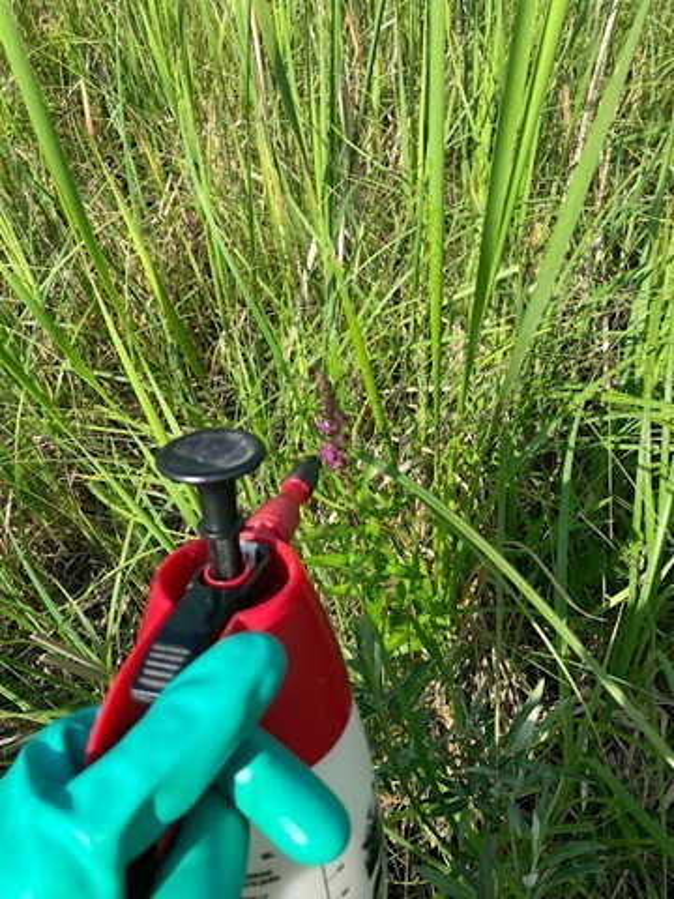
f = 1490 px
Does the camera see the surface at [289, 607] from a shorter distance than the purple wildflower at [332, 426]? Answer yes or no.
yes
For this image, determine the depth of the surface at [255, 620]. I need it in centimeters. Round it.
Its depth is about 107 cm.
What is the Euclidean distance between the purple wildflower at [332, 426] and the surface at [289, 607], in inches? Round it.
Around 14 in.
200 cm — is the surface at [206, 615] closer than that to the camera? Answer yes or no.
yes
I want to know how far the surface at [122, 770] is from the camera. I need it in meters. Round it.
Maybe 0.95 m.
